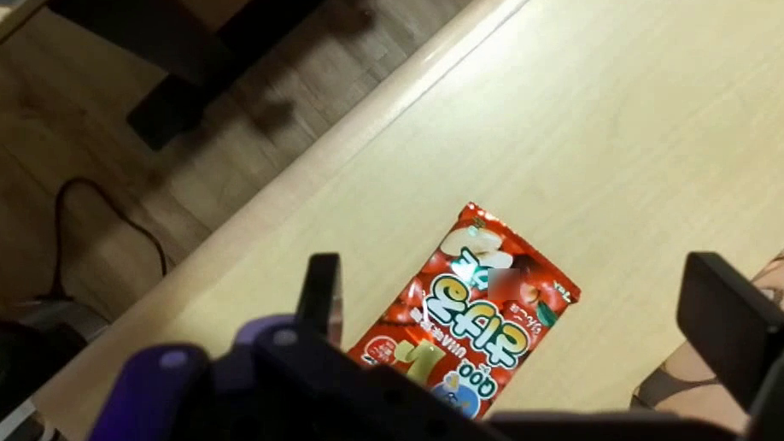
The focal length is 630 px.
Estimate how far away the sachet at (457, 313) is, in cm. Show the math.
Physical size ≈ 9.5 cm
Opposite edges: (411, 277), (522, 365)
Size in the image = sqrt((522 - 411)^2 + (365 - 277)^2) = 142 px
Depth = focal length * physical size / size in the image = 630 * 9.5 / 142 = 42.1 cm
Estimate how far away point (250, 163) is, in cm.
120.3
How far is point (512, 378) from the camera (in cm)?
43.6
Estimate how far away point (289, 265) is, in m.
0.418
